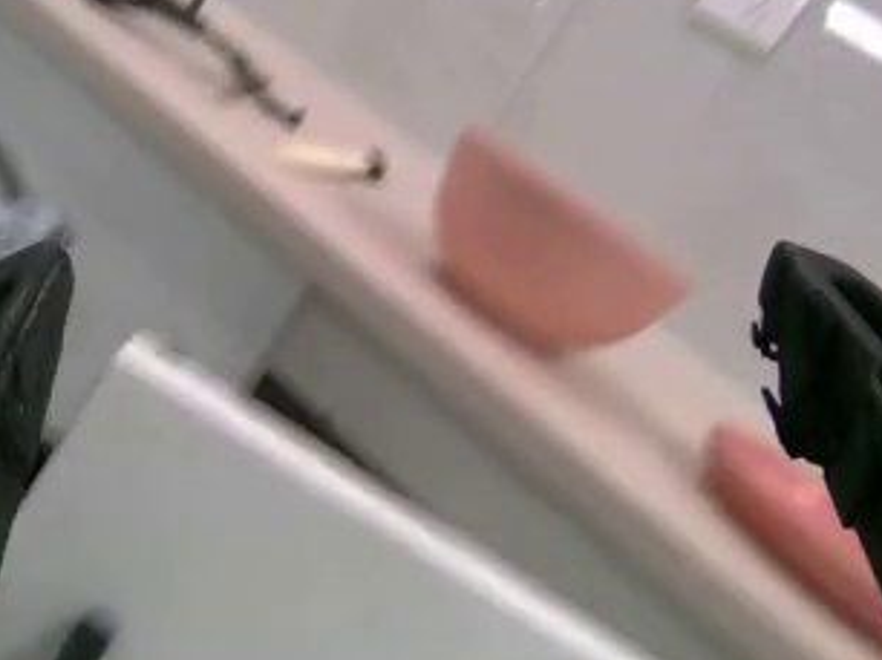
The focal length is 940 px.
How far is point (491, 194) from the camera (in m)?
0.437
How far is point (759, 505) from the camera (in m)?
0.405
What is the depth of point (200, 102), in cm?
51.3
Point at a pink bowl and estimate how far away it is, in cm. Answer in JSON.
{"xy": [546, 266], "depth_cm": 42.4}
